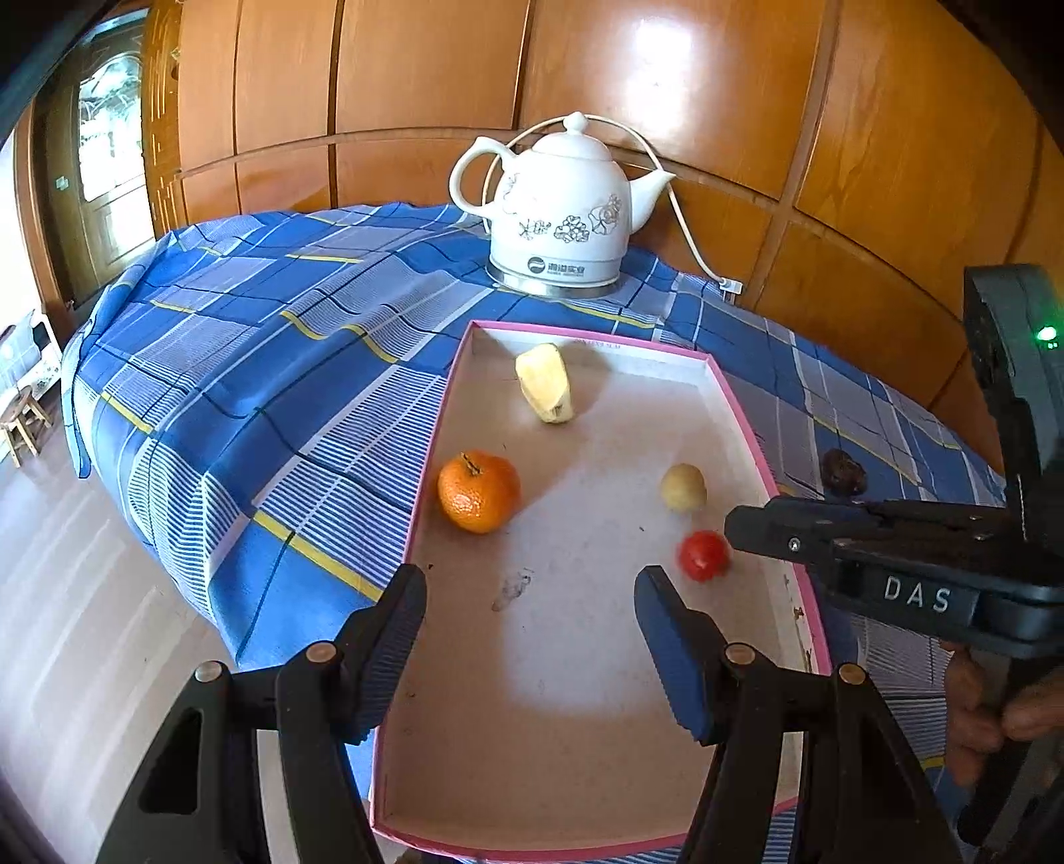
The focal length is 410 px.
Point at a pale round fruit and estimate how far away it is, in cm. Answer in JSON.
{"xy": [681, 487], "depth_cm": 20.5}
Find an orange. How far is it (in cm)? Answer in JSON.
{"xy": [478, 487], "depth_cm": 17.5}
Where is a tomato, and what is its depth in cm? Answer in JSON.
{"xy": [703, 550], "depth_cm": 18.2}
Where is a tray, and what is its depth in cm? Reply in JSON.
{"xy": [530, 736], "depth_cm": 13.6}
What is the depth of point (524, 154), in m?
0.325
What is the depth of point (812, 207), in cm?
35.5
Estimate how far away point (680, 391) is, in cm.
29.6
